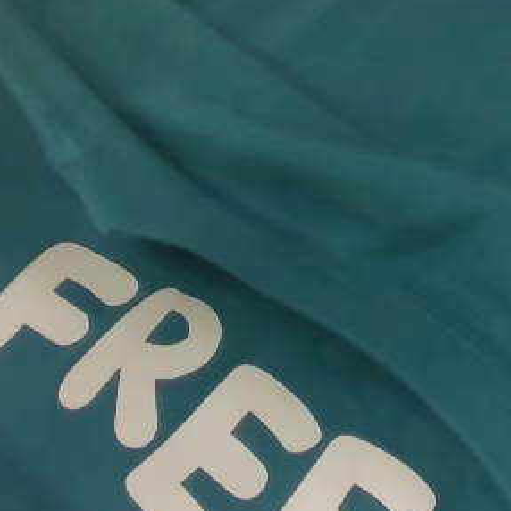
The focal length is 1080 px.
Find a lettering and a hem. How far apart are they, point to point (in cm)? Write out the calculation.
Lettering: at (211, 458), depth ~ 31.4 cm
Hem: at (336, 279), depth ~ 34.4 cm
Offset across the image ~ 6.1 cm
Depth offset = 34.4 - 31.4 = 3.0 cm
Distance = sqrt(offset across the image**2 + depth offset**2) = sqrt(6.1**2 + 3.0**2) = 6.8 cm
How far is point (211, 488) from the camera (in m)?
0.309
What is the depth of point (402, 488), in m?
0.307
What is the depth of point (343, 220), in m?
0.355
